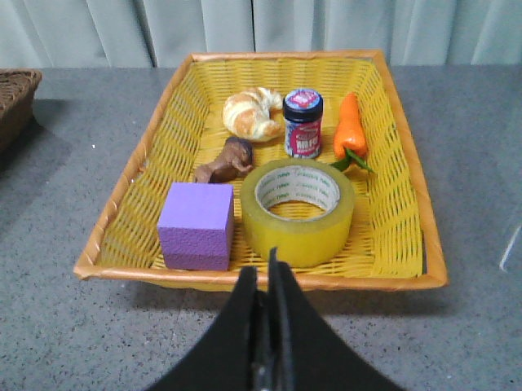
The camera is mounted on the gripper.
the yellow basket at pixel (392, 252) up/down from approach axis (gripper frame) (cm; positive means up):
-11.2
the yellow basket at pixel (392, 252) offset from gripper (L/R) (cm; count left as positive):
-11.6
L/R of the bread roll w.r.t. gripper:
left
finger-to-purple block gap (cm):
23.9
